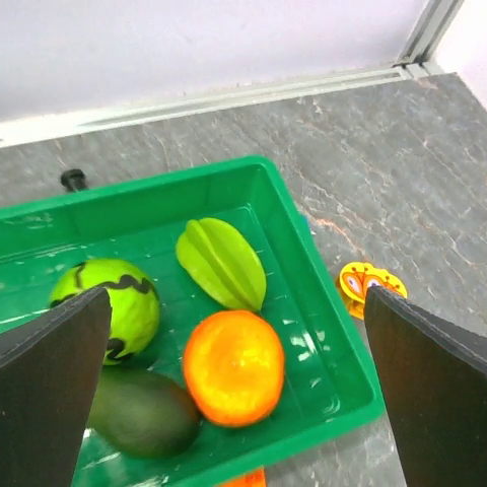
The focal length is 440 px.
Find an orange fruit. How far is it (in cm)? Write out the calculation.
Position in the image: (232, 352)
Edges: (233, 310), (233, 426)
Size in the image = 426 - 310 = 116 px
Real size: about 8.1 cm
Distance = focal length * real size / size in the image = 440 * 8.1 / 116 = 30.7 cm
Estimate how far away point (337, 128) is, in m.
0.526
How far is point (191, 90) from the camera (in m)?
0.576
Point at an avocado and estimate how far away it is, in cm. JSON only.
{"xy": [143, 416], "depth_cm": 29.3}
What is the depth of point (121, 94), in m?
0.543
